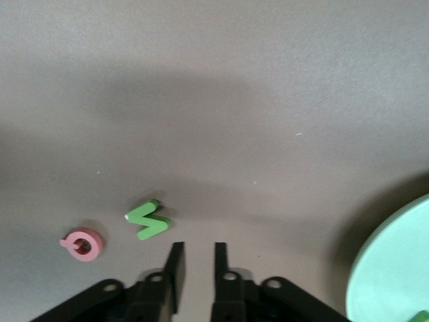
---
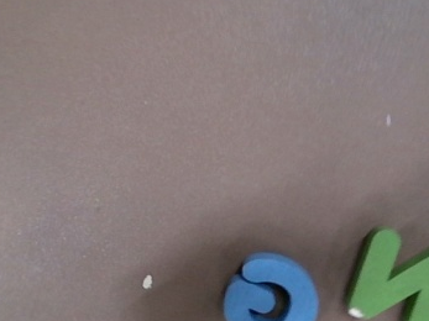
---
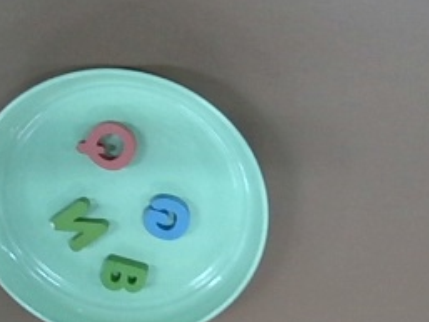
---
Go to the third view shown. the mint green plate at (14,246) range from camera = 45.6cm
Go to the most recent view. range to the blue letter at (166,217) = 44.7cm
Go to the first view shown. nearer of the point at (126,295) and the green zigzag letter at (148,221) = the point at (126,295)
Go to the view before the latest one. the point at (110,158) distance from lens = 17.0cm
